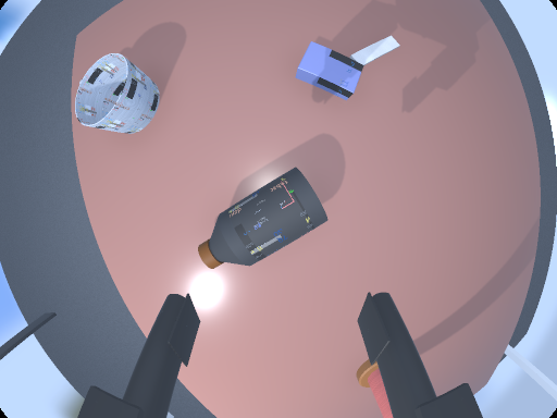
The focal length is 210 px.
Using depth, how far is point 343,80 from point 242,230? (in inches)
7

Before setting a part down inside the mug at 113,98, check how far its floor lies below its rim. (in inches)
3

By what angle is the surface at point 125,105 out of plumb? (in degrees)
1

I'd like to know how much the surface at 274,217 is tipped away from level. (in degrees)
8

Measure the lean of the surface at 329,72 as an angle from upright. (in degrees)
90

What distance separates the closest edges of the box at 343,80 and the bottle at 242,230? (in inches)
4

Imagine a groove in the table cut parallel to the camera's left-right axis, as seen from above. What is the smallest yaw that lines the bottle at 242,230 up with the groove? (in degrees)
31

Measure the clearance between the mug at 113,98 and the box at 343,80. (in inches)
7

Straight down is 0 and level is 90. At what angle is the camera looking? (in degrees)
9

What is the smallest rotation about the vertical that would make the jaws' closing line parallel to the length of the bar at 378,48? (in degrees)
38

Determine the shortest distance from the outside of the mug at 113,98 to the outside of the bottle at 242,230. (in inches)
6

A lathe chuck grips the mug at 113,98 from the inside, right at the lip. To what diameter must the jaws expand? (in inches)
3

